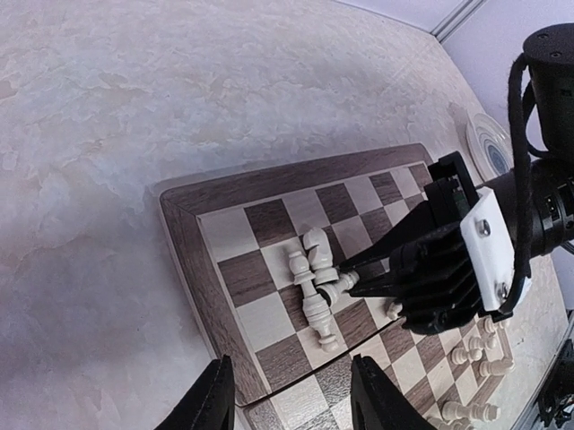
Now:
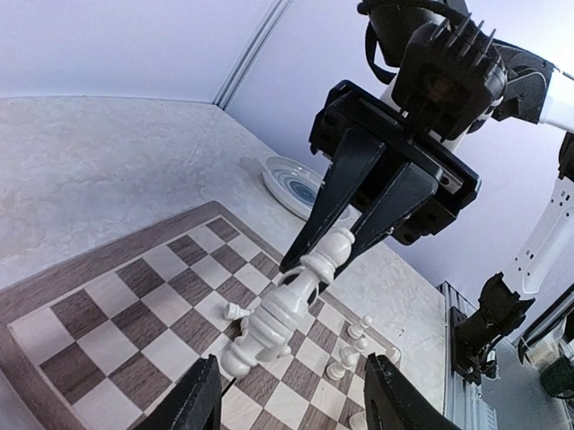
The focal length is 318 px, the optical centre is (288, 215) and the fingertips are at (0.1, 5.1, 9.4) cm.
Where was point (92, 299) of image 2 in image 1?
[287, 212]
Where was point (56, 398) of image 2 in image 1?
[223, 297]
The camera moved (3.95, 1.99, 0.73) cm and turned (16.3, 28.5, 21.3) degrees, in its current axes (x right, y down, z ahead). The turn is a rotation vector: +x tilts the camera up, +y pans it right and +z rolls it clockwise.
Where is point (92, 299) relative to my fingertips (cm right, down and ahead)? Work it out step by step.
In image 1: (287, 212)
Lens distortion: too large to triangulate
Estimated depth: about 18.3 cm
Right of the camera: about -13.3 cm
Down from the camera: about 5.7 cm
From the fingertips = (right, down, depth) - fingertips = (-13.3, 5.7, 18.3) - (0.1, 5.1, 9.4) = (-13.4, 0.6, 8.9) cm
Would closing now pinch that exact spot? no
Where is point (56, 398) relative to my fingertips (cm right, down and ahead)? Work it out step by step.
In image 1: (223, 297)
Lens distortion: too large to triangulate
Estimated depth: about 11.9 cm
Right of the camera: about -12.6 cm
Down from the camera: about 9.9 cm
From the fingertips = (right, down, depth) - fingertips = (-12.6, 9.9, 11.9) - (0.1, 5.1, 9.4) = (-12.7, 4.8, 2.5) cm
Would closing now pinch that exact spot? no
